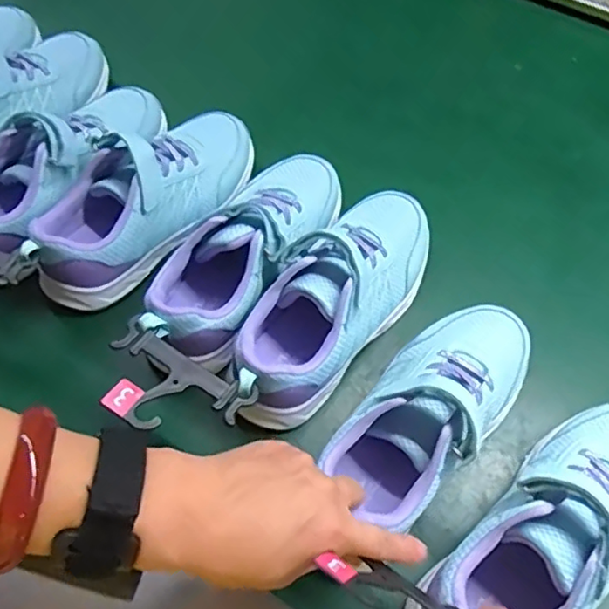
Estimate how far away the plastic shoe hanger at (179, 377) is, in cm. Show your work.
Opposite edges: (103, 398), (258, 396)
Actual span across the view ≈ 10.2 cm
Apparent span = √((258 − 103)² + (398 − 396)²) = 155 px
Focal length ≈ 590 px
Depth = focal length × actual span ÷ apparent span = 590 × 10.2 ÷ 155 = 38.8 cm
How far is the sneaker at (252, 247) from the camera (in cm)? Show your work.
Opposite edges: (315, 155), (172, 346)
Actual span across the view ≈ 19.8 cm
Apparent span = √((315 − 172)² + (346 − 155)²) = 239 px
Depth = focal length × actual span ÷ apparent span = 590 × 19.8 ÷ 239 = 48.9 cm
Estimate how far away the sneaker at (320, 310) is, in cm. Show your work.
Opposite edges: (420, 206), (238, 413)
Actual span across the view ≈ 22.1 cm
Apparent span = √((420 − 238)² + (413 − 206)²) = 276 px
Depth = focal length × actual span ÷ apparent span = 590 × 22.1 ÷ 276 = 47.2 cm
